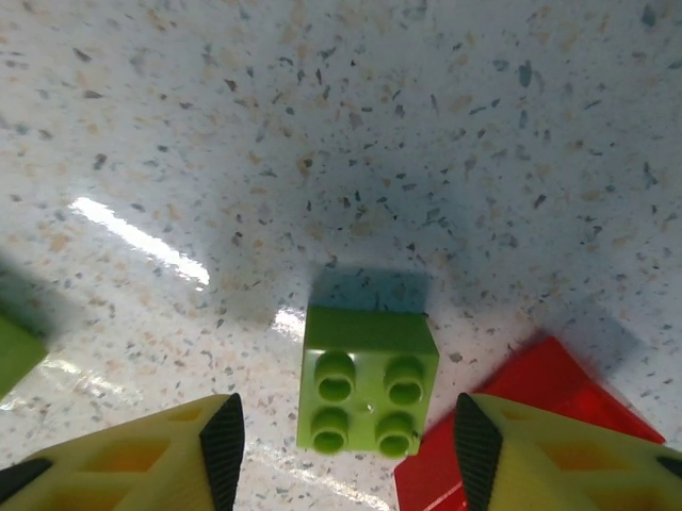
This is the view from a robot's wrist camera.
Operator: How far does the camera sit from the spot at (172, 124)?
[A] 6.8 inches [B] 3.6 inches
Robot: [B] 3.6 inches
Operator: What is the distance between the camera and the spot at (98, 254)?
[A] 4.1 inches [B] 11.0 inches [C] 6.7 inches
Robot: [A] 4.1 inches
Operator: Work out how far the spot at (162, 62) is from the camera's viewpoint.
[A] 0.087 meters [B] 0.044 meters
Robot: [A] 0.087 meters
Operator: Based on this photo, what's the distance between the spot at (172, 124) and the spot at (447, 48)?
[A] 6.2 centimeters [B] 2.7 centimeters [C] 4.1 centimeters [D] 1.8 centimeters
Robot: [A] 6.2 centimeters
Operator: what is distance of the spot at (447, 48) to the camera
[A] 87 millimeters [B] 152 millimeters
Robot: [A] 87 millimeters
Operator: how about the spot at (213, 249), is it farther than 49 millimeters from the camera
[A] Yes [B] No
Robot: [A] Yes
